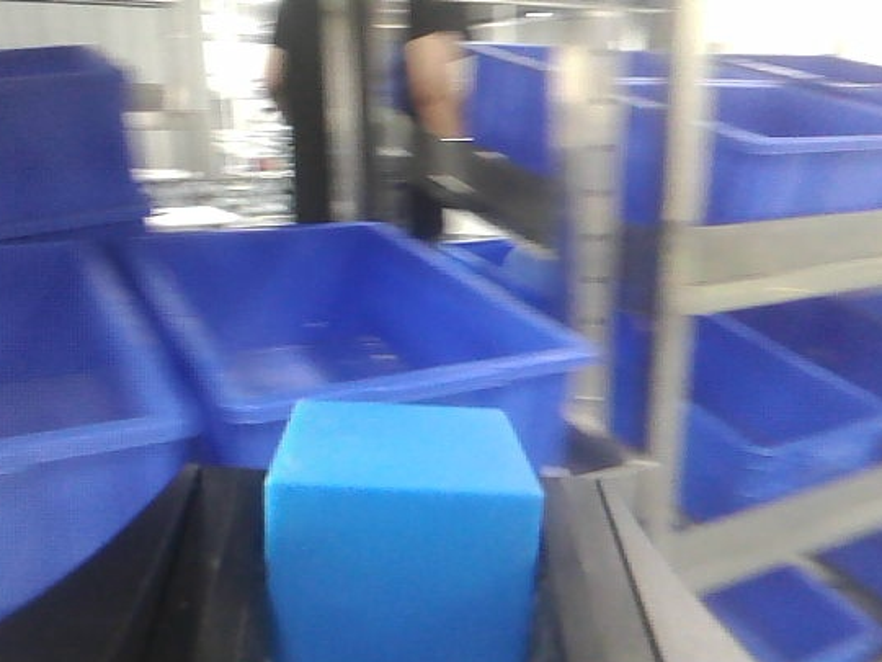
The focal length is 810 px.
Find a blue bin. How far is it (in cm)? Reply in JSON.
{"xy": [340, 311], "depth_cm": 108.9}
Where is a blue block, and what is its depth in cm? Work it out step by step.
Location: (405, 507)
Edges: (266, 558), (532, 571)
Size in pixels = √((532 - 266)² + (571 - 558)²) = 266 px
Actual size ≈ 3.3 cm
Depth = focal length · actual size / size in pixels = 810 · 3.3 / 266 = 10.0 cm
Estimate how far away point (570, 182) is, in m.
0.851
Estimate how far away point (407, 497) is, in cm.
9.6
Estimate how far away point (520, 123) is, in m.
0.964
